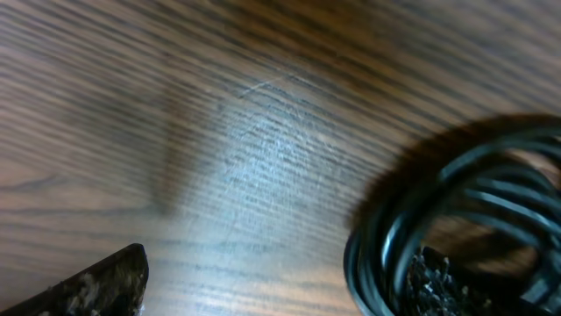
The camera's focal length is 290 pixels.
the spot at pixel (344, 82) distance from lens (cm): 7.5
camera depth of the spot at pixel (215, 302) (cm): 13.9
shallower of the spot at pixel (66, 17) and the spot at pixel (156, 157): spot at pixel (66, 17)
the spot at pixel (202, 63) range from camera (cm): 7.6
the spot at pixel (413, 25) distance from viewpoint (cm): 6.6
viewer distance to the spot at pixel (284, 172) (cm): 9.3
distance between the spot at pixel (215, 302) and the spot at pixel (66, 17) (cm): 12.8
